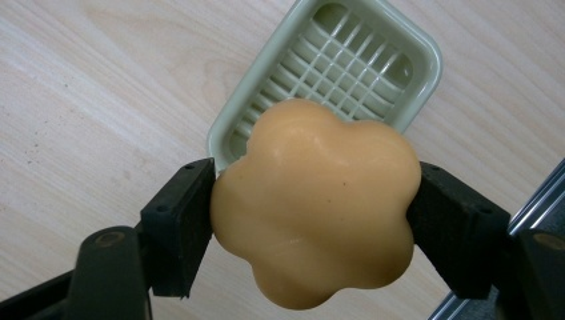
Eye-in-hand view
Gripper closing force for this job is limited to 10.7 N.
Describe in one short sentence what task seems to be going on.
The gripper is holding a flower-shaped soap over or near a soap dish.
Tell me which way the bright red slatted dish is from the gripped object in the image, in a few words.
The dish is pale green, and it's above.
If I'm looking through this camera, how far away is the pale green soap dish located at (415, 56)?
roughly 15.8 cm
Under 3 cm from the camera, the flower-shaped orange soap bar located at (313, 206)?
no
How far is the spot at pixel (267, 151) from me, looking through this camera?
roughly 7.6 cm
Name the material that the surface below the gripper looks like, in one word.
Wood
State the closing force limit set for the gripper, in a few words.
10.7 N
